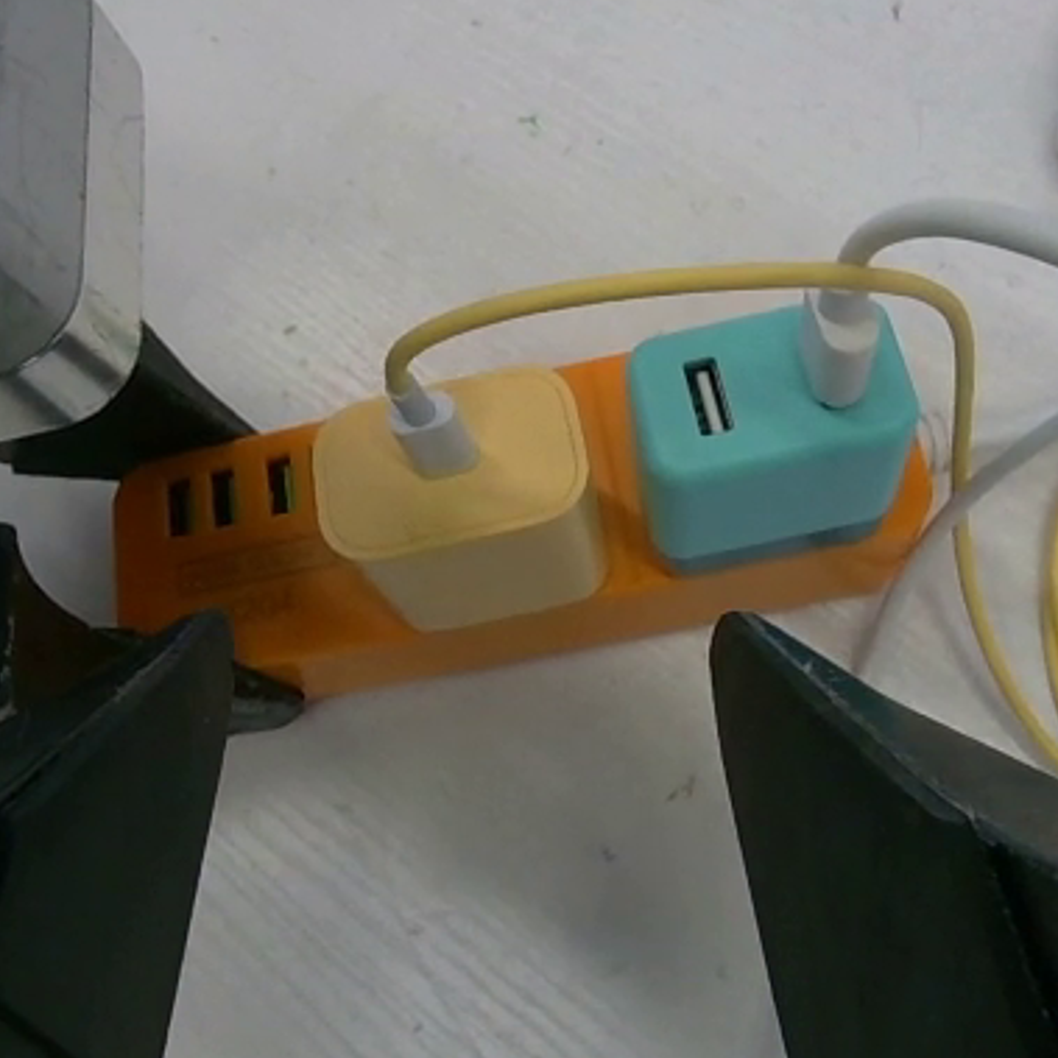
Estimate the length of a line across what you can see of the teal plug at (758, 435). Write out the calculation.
Physical span ≈ 4.2 cm
Opposite edges: (637, 460), (919, 404)
Apparent span = sqrt((919 - 637)^2 + (460 - 404)^2) = 288 px
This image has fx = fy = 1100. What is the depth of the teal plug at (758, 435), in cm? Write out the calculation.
Distance from the camera = focal length * physical span / apparent span = 1100 * 4.2 / 288 = 16.0 cm
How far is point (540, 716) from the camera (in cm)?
23.2
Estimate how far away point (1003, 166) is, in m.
0.241
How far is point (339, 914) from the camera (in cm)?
23.1
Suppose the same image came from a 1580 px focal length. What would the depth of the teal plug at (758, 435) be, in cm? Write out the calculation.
Distance from the camera = focal length * physical span / apparent span = 1580 * 4.2 / 288 = 23.0 cm
